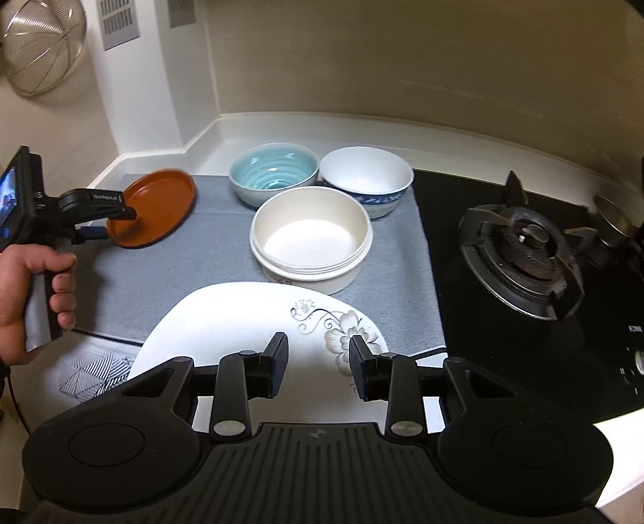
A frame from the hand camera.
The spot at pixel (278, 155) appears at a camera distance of 42 cm.
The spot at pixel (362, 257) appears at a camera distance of 29 cm.
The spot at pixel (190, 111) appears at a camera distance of 43 cm.
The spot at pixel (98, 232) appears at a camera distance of 31 cm.
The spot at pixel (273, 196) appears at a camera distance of 36 cm.
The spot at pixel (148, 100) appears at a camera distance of 37 cm.
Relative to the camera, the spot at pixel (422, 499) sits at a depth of 4 cm.
